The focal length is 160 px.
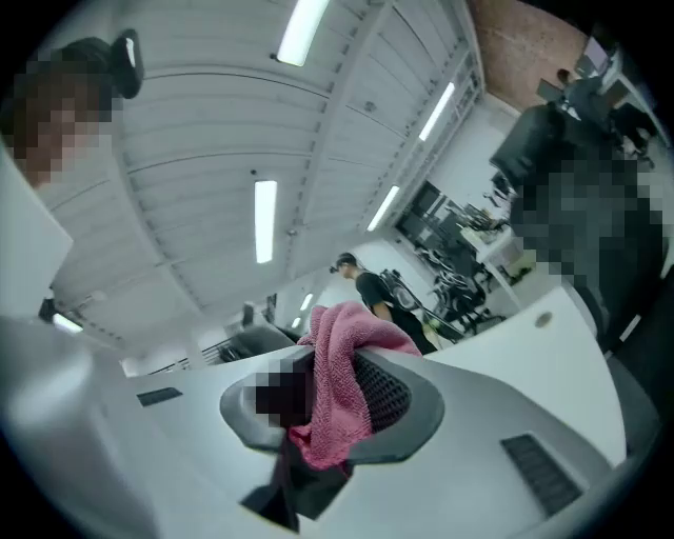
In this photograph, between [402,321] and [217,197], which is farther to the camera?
[217,197]

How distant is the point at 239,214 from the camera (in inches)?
71.68

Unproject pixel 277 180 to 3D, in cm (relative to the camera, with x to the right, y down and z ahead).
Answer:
(-71.8, -109.1, 181.5)

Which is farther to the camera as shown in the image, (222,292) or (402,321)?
(222,292)

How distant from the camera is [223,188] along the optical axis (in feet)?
4.722

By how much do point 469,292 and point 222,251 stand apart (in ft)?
10.354

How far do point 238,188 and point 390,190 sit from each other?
268.1cm

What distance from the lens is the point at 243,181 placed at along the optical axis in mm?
1534

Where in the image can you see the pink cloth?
(337, 391)

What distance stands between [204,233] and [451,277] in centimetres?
293.3

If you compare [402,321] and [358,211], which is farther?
[358,211]

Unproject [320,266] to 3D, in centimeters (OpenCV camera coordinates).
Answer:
(-37.9, 1.1, 444.0)

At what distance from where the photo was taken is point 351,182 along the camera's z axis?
107.46 inches

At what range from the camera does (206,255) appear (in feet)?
6.197

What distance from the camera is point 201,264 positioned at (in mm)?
1921

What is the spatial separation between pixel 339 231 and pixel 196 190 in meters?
3.041

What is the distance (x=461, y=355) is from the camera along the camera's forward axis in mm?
426

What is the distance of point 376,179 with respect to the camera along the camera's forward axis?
122.10 inches
